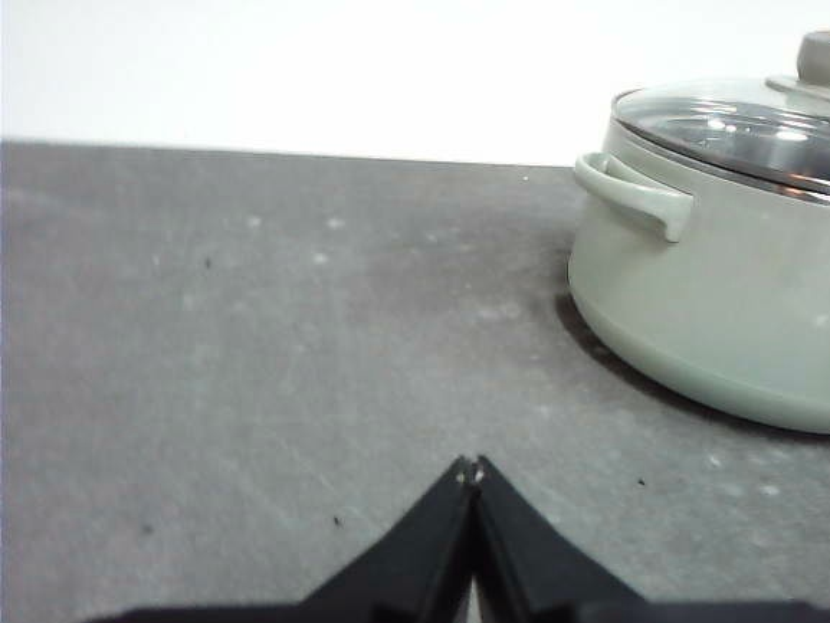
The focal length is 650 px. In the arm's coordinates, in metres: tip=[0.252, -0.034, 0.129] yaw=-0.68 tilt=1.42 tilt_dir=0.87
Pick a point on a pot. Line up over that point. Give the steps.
Pot: at (748, 275)
Going straight down, the gripper lands: below the picture
Error right in the picture ≈ 0.137 m
Error up in the picture ≈ 0.188 m
Picture right, in the arm's axes = (cos(yaw), sin(yaw)) = (cos(-0.68), sin(-0.68)) = (0.778, -0.629)
Picture up, in the arm's axes = (-sin(yaw), cos(yaw)) = (0.629, 0.778)
Move = error right × picture right + error up × picture up = 0.137 × (0.778, -0.629) + 0.188 × (0.629, 0.778) = (0.225, 0.060) m
Goal = tip + move = (0.252, -0.034) + (0.225, 0.060) = (0.477, 0.026) m
Length of the move = √(0.225² + 0.060²) = 0.233 m
Lined up before the move (within 0.02 m)? 0.233 ≥ 0.02, so no
